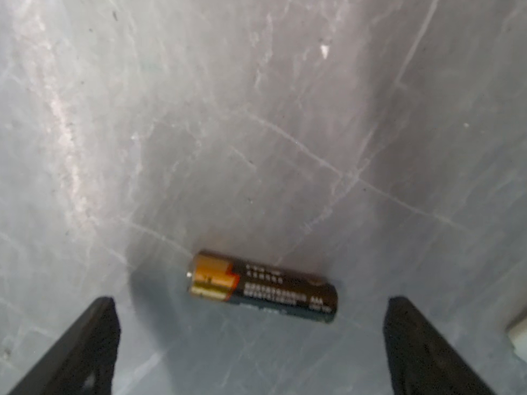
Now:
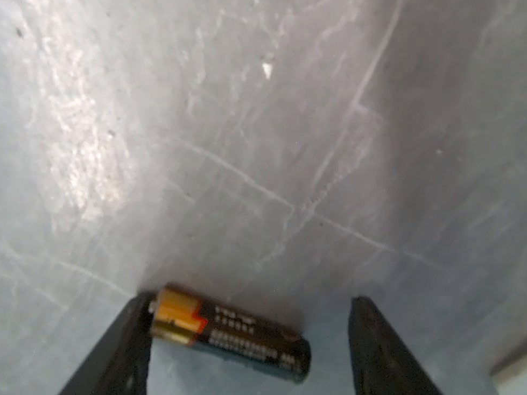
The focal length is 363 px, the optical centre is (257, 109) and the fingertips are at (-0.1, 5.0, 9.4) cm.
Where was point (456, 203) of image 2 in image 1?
[479, 171]
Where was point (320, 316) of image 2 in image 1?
[360, 276]
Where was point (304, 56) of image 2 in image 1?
[356, 40]
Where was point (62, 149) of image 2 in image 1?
[144, 119]
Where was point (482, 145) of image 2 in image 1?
[502, 119]
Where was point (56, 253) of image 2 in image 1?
[130, 216]
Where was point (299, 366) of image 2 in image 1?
[327, 306]
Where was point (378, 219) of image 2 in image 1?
[413, 185]
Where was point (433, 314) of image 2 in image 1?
[457, 273]
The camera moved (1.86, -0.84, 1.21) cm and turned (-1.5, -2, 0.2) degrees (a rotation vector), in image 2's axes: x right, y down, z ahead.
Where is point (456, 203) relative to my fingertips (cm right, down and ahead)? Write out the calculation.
In image 1: (479, 171)
Lens distortion: small
Without the rotation = (479, 171) rotated by (1.5, 2, -0.2) degrees = (496, 162)
Disparity in y = 162 − 203 = -41 px
Pixels from centre = 162 − 109 = 53 px
Depth = (focal length × move down − pixels from centre × move ahead) / disparity = (363 × (-0.84) − 53 × 1.21) / (-41) = (-304.92 − 64.13) / (-41) = -369.05 / (-41) = 9.0 cm
Right of the camera = (x − centre x) × depth / focal length = (456 − 257) × 9.0 / 363 = 4.9 cm
Down from the camera = (y − centre y) × depth / focal length = (203 − 109) × 9.0 / 363 = 2.3 cm
From the fingertips = (right, down, depth) − fingertips = (4.9, 2.3, 9.0) − (-0.1, 5.0, 9.4) = (5.0, -2.7, -0.4) cm
If I closed now, would that point be between the fingertips? no
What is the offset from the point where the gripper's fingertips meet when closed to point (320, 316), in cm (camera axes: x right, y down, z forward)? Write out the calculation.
In image 1: (360, 276)
Lens distortion: small
Without the rotation = (360, 276) rotated by (1.5, 2, -0.2) degrees = (373, 266)
Disparity in x = 373 − 320 = 53 px
Pixels from centre = 373 − 257 = 116 px
Depth = (focal length × move right − pixels from centre × move ahead) / disparity = (363 × 1.86 − 116 × 1.21) / 53 = (675.18 − 140.36) / 53 = 534.82 / 53 = 10.1 cm
Right of the camera ≈ 1.8 cm
Down from the camera ≈ 5.4 cm
From the fingertips = (right, down, depth) − fingertips = (1.8, 5.4, 10.1) − (-0.1, 5.0, 9.4) = (1.9, 0.4, 0.7) cm
If I closed now, would that point be between the fingertips? yes
